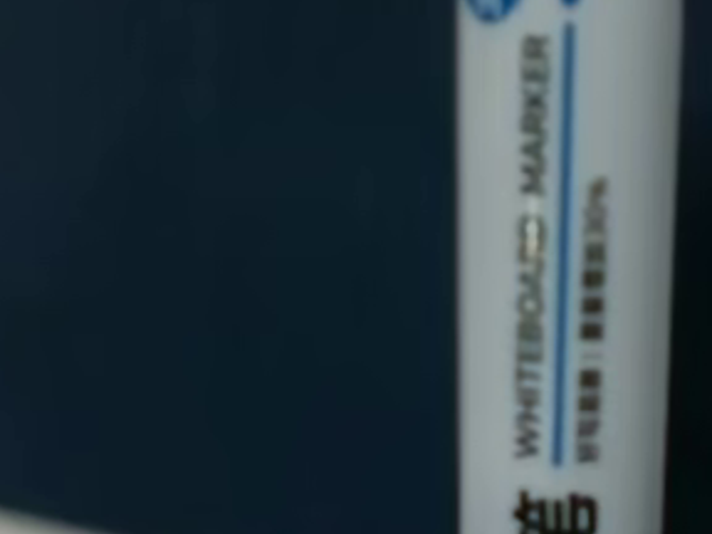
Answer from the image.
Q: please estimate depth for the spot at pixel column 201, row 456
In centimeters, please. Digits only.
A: 20.0
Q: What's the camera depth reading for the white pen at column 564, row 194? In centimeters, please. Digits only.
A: 9.8
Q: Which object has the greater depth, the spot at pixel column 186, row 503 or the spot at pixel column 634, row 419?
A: spot at pixel column 186, row 503
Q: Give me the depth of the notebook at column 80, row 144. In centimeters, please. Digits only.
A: 19.8
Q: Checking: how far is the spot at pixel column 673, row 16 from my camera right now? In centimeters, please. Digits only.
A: 9.9
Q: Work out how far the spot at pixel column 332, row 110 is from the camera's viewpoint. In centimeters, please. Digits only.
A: 19.5
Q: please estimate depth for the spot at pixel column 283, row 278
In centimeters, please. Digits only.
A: 19.6
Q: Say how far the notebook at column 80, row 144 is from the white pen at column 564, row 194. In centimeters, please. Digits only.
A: 11.2
